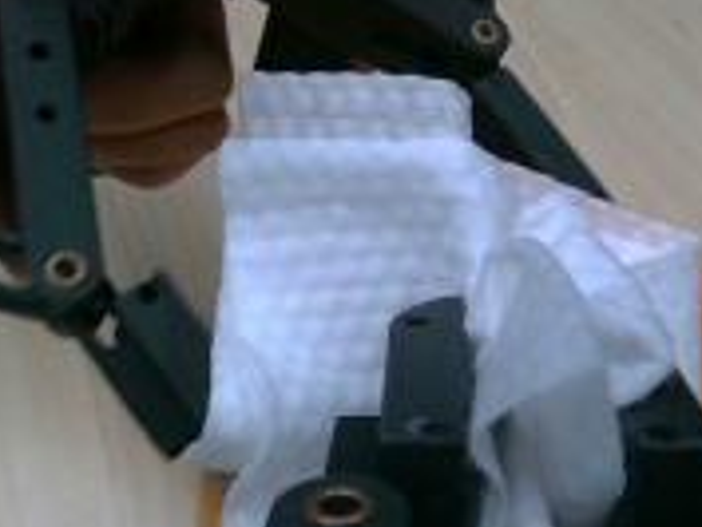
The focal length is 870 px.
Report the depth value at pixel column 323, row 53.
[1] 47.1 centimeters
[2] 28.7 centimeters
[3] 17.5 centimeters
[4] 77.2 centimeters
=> [3] 17.5 centimeters
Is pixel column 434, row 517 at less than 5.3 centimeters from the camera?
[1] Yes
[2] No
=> [2] No
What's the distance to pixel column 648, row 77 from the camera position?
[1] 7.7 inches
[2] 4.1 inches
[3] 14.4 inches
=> [3] 14.4 inches
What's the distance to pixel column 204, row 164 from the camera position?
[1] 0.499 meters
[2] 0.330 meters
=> [2] 0.330 meters
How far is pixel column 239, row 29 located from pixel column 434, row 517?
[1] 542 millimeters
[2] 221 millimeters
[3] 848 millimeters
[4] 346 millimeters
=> [4] 346 millimeters
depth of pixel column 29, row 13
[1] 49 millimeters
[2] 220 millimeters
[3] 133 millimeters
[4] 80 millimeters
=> [3] 133 millimeters
